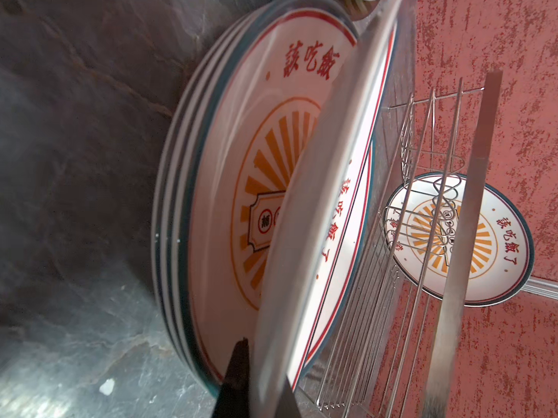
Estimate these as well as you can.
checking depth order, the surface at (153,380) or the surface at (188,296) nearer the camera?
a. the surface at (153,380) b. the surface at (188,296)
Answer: b.
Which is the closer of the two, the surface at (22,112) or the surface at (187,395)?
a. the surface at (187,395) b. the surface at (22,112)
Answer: b.
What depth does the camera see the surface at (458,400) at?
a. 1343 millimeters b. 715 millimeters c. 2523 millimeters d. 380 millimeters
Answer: b.
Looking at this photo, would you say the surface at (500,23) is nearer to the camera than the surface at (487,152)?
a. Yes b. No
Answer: b.
